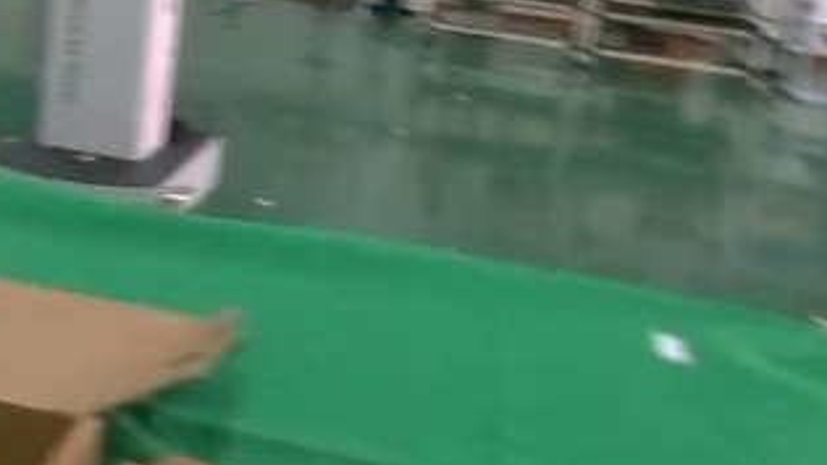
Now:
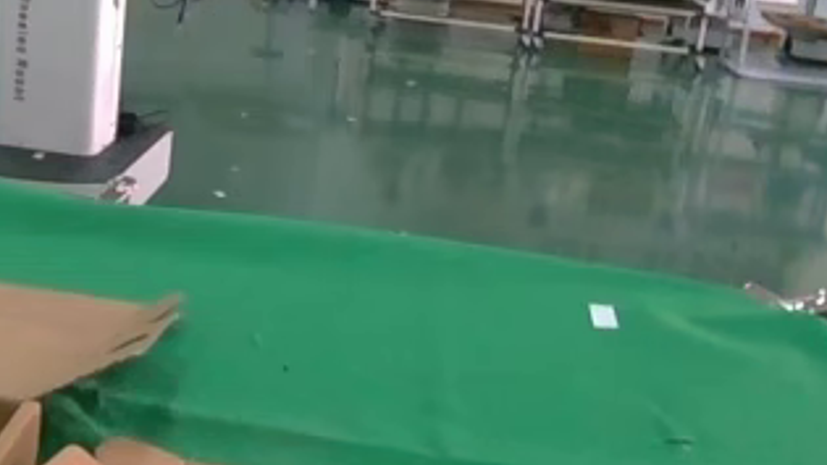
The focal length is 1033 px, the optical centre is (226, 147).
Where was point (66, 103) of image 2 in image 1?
[117, 107]
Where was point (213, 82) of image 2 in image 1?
[261, 90]
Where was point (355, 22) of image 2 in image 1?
[406, 33]
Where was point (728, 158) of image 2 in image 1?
[783, 184]
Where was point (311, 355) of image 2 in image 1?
[370, 378]
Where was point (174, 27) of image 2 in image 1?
[224, 34]
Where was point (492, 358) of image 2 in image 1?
[557, 388]
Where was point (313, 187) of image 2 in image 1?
[359, 199]
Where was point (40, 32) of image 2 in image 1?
[92, 35]
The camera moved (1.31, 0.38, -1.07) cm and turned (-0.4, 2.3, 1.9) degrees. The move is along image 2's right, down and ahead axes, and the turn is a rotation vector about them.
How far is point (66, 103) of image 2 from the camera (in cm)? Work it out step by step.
Same point in image 1: (117, 107)
Lens distortion: small
Without the rotation = (117, 107) rotated by (0.4, -2.3, -1.9) degrees = (73, 104)
Shift in x = 73 - 66 = 7 px, too small to triangulate
Depth ≈ 263.2 cm
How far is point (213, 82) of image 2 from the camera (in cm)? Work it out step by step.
Same point in image 1: (261, 90)
Lens distortion: small
Without the rotation = (261, 90) rotated by (0.4, -2.3, -1.9) degrees = (218, 82)
Shift in x = 218 - 213 = 5 px, too small to triangulate
Depth ≈ 457.5 cm
